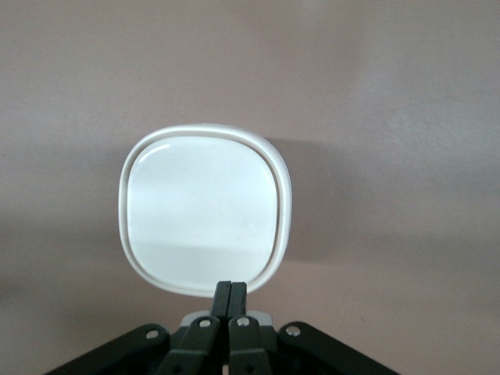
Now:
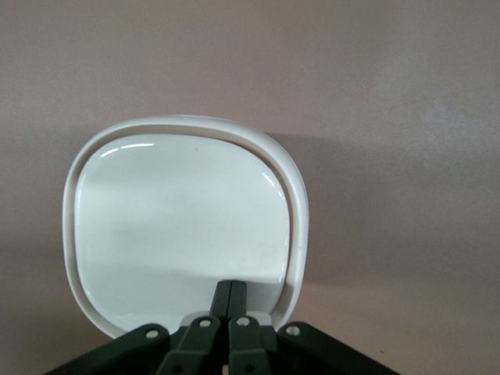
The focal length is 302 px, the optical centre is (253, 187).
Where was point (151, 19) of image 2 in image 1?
[174, 49]
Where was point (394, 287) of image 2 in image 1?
[371, 263]
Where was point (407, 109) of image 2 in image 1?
[377, 118]
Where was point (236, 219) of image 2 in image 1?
[240, 195]
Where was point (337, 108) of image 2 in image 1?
[321, 117]
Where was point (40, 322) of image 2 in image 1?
[79, 295]
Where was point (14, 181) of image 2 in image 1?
[61, 178]
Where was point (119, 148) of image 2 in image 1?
[162, 147]
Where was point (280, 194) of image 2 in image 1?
[270, 177]
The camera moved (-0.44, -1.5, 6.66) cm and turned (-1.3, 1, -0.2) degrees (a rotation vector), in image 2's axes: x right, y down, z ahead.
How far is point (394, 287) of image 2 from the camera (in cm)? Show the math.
Same point in image 1: (371, 263)
Lens distortion: small
Corrected for the turn = (371, 263) rotated by (1.3, -1, 0.2) degrees = (364, 256)
Disparity in y = 256 − 287 = -31 px
Pixels from centre = 256 − 187 = 69 px
Depth = (focal length × move down − pixels from centre × move ahead) / disparity = (302 × (-1.5) − 69 × 6.66) / (-31) = (-453 − 459.54) / (-31) = -912.54 / (-31) = 29.4 cm
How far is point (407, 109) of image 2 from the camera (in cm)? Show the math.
Same point in image 1: (377, 118)
Lens distortion: small
Corrected for the turn = (377, 118) rotated by (1.3, -1, 0.2) degrees = (372, 112)
Disparity in x = 372 − 407 = -35 px
Pixels from centre = 372 − 253 = 119 px
Depth = (focal length × move right − pixels from centre × move ahead) / disparity = (302 × (-0.44) − 119 × 6.66) / (-35) = (-132.88 − 792.54) / (-35) = -925.42 / (-35) = 26.4 cm
